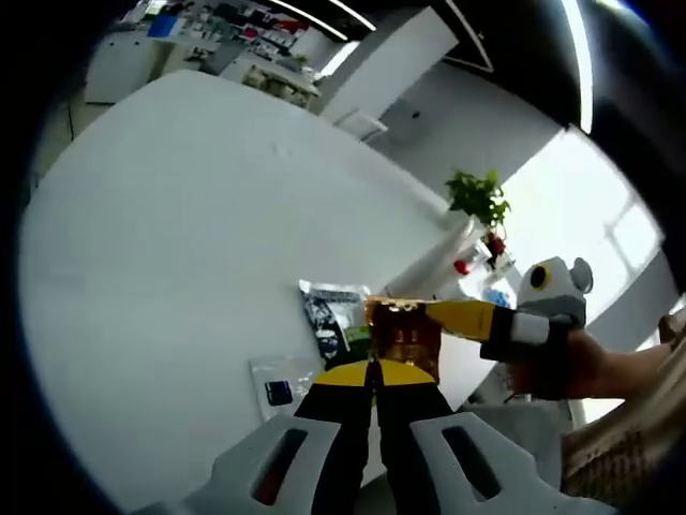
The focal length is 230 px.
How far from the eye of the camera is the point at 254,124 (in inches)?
17.43

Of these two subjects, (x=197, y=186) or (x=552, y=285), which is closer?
(x=552, y=285)

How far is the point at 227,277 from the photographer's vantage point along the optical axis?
200mm

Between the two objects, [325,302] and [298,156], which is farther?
[298,156]

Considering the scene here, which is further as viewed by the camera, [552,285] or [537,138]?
[537,138]

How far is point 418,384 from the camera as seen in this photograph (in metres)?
0.081

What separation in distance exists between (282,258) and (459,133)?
287.6 cm

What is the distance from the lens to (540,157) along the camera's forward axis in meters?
1.710

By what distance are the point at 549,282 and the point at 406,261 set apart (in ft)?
1.119

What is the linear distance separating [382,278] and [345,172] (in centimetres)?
37.1

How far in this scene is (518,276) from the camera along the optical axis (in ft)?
6.116

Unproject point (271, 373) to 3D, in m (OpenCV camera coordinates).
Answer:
(-0.083, 0.097, 0.172)

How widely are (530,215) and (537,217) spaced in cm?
8.8

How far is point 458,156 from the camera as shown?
233.6 cm

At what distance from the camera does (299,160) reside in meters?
0.469

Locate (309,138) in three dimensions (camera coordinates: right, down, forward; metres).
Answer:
(-0.174, -0.386, 0.611)

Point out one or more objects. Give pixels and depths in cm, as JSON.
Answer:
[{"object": "white table", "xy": [182, 236], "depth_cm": 18.2}, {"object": "green plant", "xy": [478, 197], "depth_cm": 93.1}, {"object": "red-based bottle", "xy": [464, 264], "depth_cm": 29.7}, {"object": "dark printed sachet", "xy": [334, 317], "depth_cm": 26.0}]

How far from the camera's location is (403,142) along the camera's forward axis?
9.091 feet
